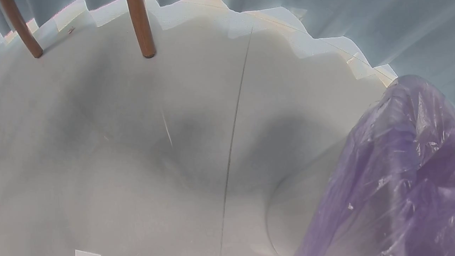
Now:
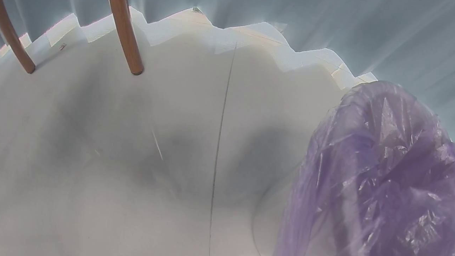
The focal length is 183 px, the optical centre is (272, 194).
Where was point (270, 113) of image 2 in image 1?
[286, 101]
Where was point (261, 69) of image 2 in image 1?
[277, 55]
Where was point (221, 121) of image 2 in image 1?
[236, 107]
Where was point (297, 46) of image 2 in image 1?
[315, 33]
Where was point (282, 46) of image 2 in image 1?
[299, 32]
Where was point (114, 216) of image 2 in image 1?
[123, 203]
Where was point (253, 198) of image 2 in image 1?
[267, 188]
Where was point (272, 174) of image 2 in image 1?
[287, 163]
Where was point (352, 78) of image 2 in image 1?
[369, 69]
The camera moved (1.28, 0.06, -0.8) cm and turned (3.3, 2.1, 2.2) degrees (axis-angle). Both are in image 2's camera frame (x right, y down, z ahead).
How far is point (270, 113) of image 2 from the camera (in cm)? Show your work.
Match in image 1: (286, 101)
Lens distortion: too large to triangulate
Depth ≈ 35.7 cm
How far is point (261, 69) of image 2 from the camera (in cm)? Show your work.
Match in image 1: (277, 55)
Lens distortion: too large to triangulate
Depth ≈ 37.6 cm
